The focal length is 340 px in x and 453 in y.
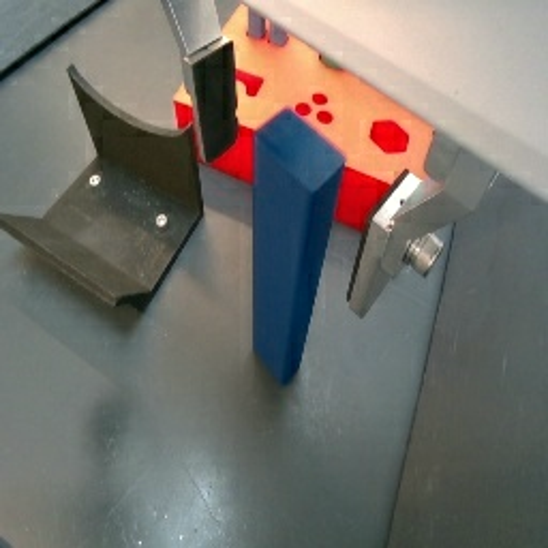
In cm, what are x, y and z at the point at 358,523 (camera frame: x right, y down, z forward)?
(5.6, 11.6, 20.6)

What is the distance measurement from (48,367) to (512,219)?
362mm

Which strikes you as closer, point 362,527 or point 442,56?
point 442,56

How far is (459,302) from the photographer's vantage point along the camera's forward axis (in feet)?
0.826

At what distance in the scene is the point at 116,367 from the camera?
24.2 centimetres

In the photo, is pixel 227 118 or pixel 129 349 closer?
pixel 227 118

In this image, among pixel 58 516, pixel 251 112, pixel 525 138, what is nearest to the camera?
pixel 525 138

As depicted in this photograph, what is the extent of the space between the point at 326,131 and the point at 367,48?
219mm

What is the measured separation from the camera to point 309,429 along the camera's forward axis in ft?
0.749

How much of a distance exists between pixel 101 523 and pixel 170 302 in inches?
4.67

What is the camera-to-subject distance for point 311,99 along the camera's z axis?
0.303m

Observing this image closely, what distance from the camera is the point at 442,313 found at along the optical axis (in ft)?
0.845

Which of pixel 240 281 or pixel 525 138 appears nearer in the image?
pixel 525 138

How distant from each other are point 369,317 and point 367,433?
0.069 m

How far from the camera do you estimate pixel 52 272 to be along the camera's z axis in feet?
0.896

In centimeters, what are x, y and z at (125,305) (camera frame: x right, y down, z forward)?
(-11.3, 1.9, 26.3)

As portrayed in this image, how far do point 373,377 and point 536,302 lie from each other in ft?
0.356

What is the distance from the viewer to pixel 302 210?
0.127 metres

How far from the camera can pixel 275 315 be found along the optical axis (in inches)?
7.52

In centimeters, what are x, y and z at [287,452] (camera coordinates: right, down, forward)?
(1.3, 8.9, 22.2)

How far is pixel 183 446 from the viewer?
221 millimetres

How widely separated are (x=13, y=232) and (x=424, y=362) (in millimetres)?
316

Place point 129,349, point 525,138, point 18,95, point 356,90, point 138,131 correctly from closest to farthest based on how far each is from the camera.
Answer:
point 525,138
point 129,349
point 138,131
point 356,90
point 18,95
